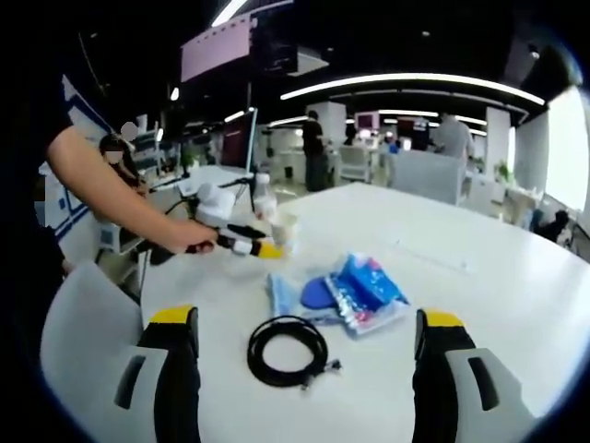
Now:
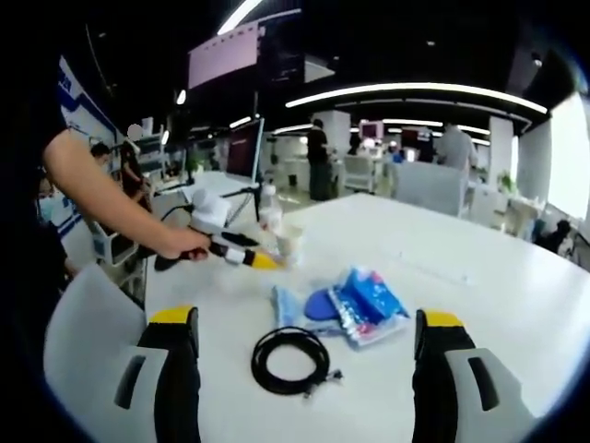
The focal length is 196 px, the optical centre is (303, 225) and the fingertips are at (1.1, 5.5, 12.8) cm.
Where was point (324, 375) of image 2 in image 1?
[322, 366]
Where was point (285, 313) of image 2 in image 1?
[280, 302]
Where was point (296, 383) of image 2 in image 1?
[293, 374]
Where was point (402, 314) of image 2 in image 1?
[401, 300]
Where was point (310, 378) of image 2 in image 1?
[307, 369]
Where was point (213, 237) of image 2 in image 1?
[220, 230]
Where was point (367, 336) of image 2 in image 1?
[365, 324]
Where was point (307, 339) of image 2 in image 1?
[304, 328]
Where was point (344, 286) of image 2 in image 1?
[341, 273]
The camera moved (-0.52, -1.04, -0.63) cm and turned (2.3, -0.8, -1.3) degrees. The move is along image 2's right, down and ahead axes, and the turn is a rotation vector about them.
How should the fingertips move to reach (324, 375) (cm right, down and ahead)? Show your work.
In image 1: (322, 366)
Lens distortion: too large to triangulate
Estimated depth ≈ 19.6 cm
Right of the camera ≈ 2.7 cm
Down from the camera ≈ 19.4 cm
Offset = (right, down, depth) - fingertips = (2.7, 19.4, 19.6) - (1.1, 5.5, 12.8) = (1.6, 13.9, 6.8) cm
Between the fingers? no
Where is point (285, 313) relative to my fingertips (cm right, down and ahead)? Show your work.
In image 1: (280, 302)
Lens distortion: small
Corrected for the turn = (280, 302) rotated by (-2.3, 0.8, 1.3) degrees = (281, 311)
Parallax in x = 281 - 285 = -4 px, too small to triangulate
Estimated depth ≈ 30.5 cm
Right of the camera ≈ -3.1 cm
Down from the camera ≈ 14.8 cm
Offset = (right, down, depth) - fingertips = (-3.1, 14.8, 30.5) - (1.1, 5.5, 12.8) = (-4.2, 9.3, 17.7) cm
Between the fingers? no
